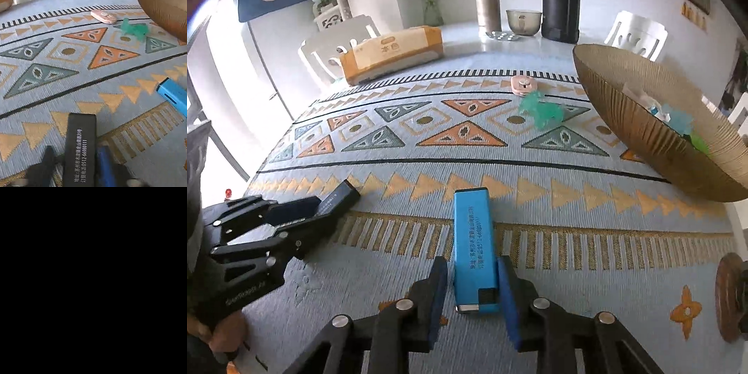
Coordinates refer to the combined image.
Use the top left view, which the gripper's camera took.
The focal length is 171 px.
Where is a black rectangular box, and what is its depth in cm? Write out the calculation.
Position in the image: (80, 132)
Opposite edges: (63, 164), (95, 165)
Apparent span = sqrt((95 - 63)**2 + (165 - 164)**2) = 32 px
Physical span ~ 2.2 cm
Depth = focal length * physical span / apparent span = 171 * 2.2 / 32 = 11.8 cm
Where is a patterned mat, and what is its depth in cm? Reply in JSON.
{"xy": [22, 76], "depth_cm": 18.2}
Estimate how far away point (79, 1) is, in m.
0.355
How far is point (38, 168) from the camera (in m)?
0.090
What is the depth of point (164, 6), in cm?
20.9
